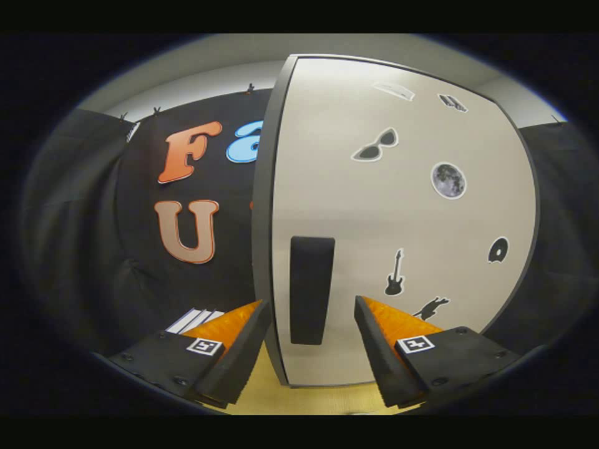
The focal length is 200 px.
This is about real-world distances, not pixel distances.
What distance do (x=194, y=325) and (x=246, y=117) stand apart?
0.860 m

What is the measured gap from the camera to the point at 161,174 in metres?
0.737

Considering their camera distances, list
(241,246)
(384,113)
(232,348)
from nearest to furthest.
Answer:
(232,348) < (384,113) < (241,246)

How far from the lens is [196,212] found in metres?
0.705

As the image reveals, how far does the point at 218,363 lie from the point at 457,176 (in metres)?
0.266

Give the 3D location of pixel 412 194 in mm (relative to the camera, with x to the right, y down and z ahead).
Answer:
(108, -34, 175)

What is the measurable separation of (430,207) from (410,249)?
54 mm

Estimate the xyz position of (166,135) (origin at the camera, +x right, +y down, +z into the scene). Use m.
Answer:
(-0.659, -0.509, 0.751)

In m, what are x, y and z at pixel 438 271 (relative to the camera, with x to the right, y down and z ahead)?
(0.152, 0.058, 0.180)

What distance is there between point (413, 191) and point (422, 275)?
4.01 inches

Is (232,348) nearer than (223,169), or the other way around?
(232,348)

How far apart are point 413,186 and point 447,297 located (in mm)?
159

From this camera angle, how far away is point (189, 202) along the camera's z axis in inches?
28.16

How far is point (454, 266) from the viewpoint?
17.8 cm

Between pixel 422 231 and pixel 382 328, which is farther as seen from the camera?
pixel 422 231

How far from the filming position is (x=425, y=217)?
0.577ft

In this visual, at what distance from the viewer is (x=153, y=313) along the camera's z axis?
0.744m

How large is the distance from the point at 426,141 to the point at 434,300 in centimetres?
20.5

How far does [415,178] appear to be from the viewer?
17.3 cm

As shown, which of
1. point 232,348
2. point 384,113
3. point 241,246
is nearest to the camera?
point 232,348

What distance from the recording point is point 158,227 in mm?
736

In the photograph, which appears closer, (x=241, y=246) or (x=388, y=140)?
(x=388, y=140)

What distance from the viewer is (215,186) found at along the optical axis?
2.331 ft
